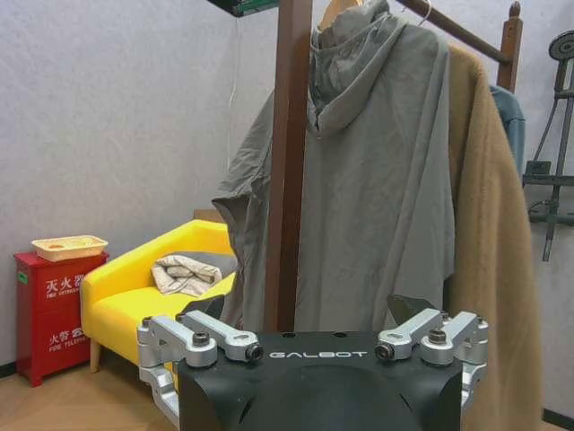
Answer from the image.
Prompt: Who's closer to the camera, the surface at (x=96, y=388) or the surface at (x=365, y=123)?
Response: The closer one is the surface at (x=365, y=123).

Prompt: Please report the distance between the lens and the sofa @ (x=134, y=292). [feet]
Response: Looks like 5.8 feet.

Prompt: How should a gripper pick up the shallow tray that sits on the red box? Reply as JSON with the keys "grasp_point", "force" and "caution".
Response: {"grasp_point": "the rim on one side", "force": "light", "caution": "keep it level so anything inside does not spill"}

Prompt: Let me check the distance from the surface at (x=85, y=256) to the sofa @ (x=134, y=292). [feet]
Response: About 0.9 feet apart.

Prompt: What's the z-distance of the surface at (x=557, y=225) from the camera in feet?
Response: The surface at (x=557, y=225) sits about 5.2 feet away.

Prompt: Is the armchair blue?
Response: No, the armchair is yellow.

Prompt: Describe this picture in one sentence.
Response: A black and silver robot gripper points toward clothes hanging on a wooden rack, with a yellow seat and a red fire equipment box against the wall to the left.

